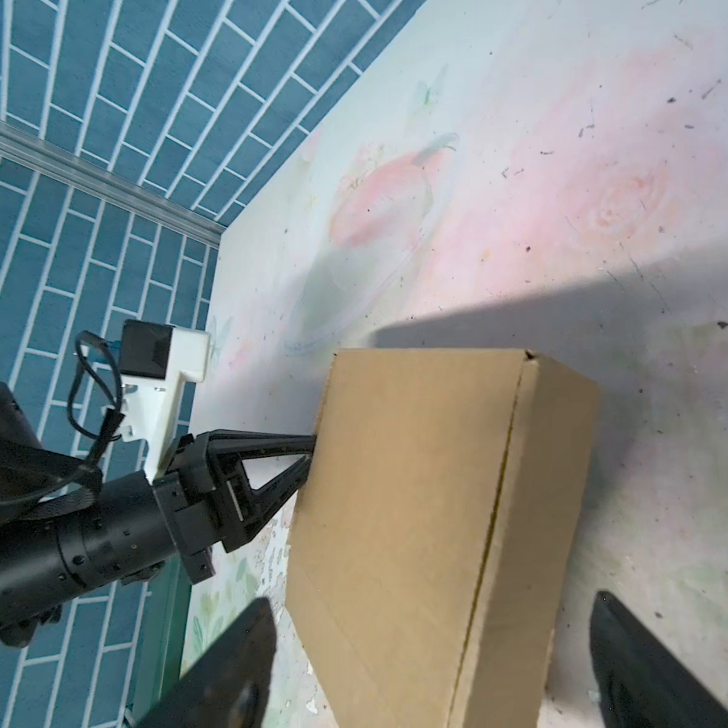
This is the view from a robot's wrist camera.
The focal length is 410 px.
Q: Along the gripper's pointing direction, how far is the fingertip plane from the box seen at (438, 506)?
Options: 71 mm | 150 mm
A: 71 mm
